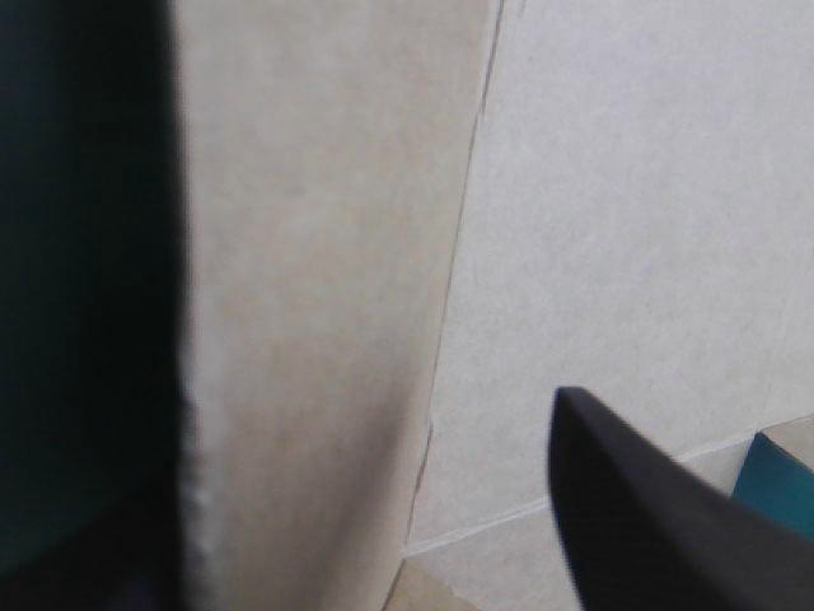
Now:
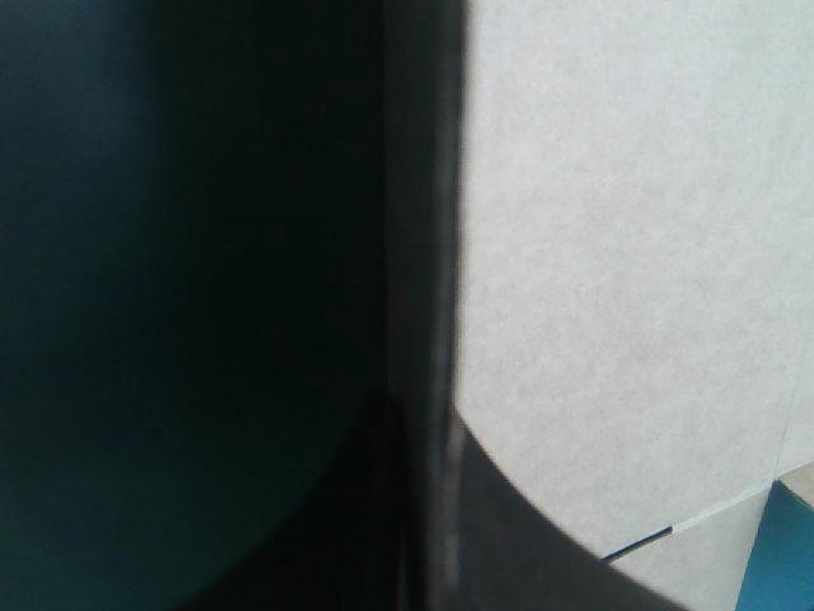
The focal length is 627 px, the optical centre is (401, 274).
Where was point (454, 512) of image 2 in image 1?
on the gripper
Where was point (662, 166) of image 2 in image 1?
[707, 59]
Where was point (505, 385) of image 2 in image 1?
[539, 251]
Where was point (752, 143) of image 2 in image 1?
[780, 66]
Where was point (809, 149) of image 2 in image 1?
out of view
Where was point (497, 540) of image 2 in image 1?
on the gripper
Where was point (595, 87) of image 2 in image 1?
out of view
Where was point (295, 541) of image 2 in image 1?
on the gripper
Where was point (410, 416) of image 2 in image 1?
on the gripper
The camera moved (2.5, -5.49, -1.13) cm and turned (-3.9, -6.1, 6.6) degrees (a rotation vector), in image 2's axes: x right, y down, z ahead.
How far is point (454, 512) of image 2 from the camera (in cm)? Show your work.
Same point in image 1: it moves with the camera, so can't triangulate
Estimated depth ≈ 7.7 cm
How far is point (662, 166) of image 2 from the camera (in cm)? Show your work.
Same point in image 1: (707, 59)
Lens distortion: small
With the camera's turn undone = (707, 59) rotated by (3.9, 6.1, -6.6) degrees = (773, -46)
Shift in y = -46 - 166 = -212 px
Pixels from centre = -46 - 274 = -320 px
Depth = (focal length × move down - pixels from centre × move ahead) / shift = (627 × (-5.49) - (-320) × (-1.13)) / (-212) = (-3442.23 - 361.6) / (-212) = -3803.83 / (-212) = 17.9 cm
